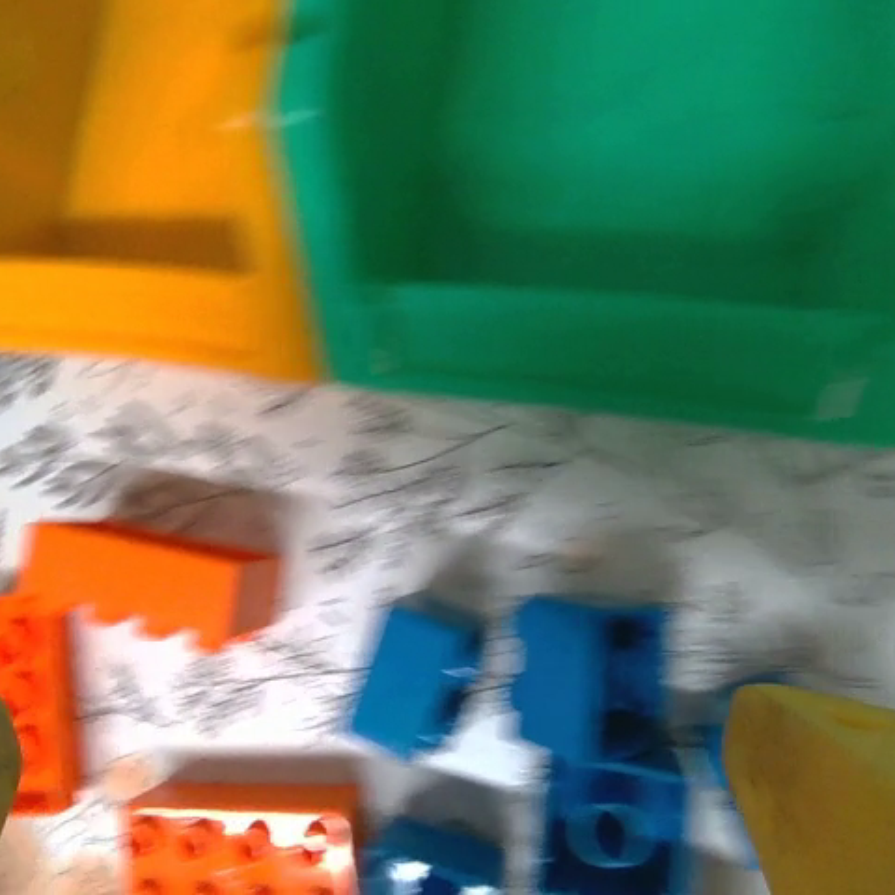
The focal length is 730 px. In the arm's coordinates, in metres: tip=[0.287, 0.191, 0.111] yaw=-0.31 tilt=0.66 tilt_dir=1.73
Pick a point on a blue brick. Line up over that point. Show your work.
Blue brick: pixel (424, 670)
Spot straight below the gripper: (476, 647)
Offset right in the picture ≈ -0.010 m
Offset up in the picture ≈ -0.004 m
Picture right, in the arm's axes = (cos(yaw), sin(yaw)) = (cos(-0.31), sin(-0.31)) = (0.952, -0.305)
Picture up, in the arm's axes = (-sin(yaw), cos(yaw)) = (0.305, 0.952)
Move = offset right * picture right + offset up * picture up = -0.010 * (0.952, -0.305) + (-0.004) * (0.305, 0.952) = (-0.011, -0.001) m
New position = tip + move = (0.287, 0.191) + (-0.011, -0.001) = (0.276, 0.190) m
Distance to move = sqrt((-0.011)^2 + (-0.001)^2) = 0.011 m
Lined up before the move (within 0.02 m)? 0.011 < 0.02, so yes
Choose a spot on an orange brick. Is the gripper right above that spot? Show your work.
Orange brick: pixel (13, 644)
Spot straight below the gripper: (476, 647)
Offset right in the picture ≈ -0.143 m
Offset up in the picture ≈ -0.005 m
Picture right, in the arm's axes = (cos(yaw), sin(yaw)) = (cos(-0.31), sin(-0.31)) = (0.952, -0.305)
Picture up, in the arm's axes = (-sin(yaw), cos(yaw)) = (0.305, 0.952)
Move = offset right * picture right + offset up * picture up = -0.143 * (0.952, -0.305) + (-0.005) * (0.305, 0.952) = (-0.138, 0.039) m
New position = tip + move = (0.287, 0.191) + (-0.138, 0.039) = (0.149, 0.230) m
Distance to move = sqrt((-0.138)^2 + 0.039^2) = 0.143 m
Lined up (within 0.02 m)? 0.143 >= 0.02, so no
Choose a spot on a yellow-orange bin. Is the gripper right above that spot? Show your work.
Yellow-orange bin: pixel (51, 168)
Spot straight below the gripper: (476, 647)
Offset right in the picture ≈ -0.129 m
Offset up in the picture ≈ 0.143 m
Picture right, in the arm's axes = (cos(yaw), sin(yaw)) = (cos(-0.31), sin(-0.31)) = (0.952, -0.305)
Picture up, in the arm's axes = (-sin(yaw), cos(yaw)) = (0.305, 0.952)
Move = offset right * picture right + offset up * picture up = -0.129 * (0.952, -0.305) + 0.143 * (0.305, 0.952) = (-0.079, 0.175) m
New position = tip + move = (0.287, 0.191) + (-0.079, 0.175) = (0.208, 0.366) m
Distance to move = sqrt((-0.079)^2 + 0.175^2) = 0.192 m
Lined up (within 0.02 m)? 0.192 >= 0.02, so no
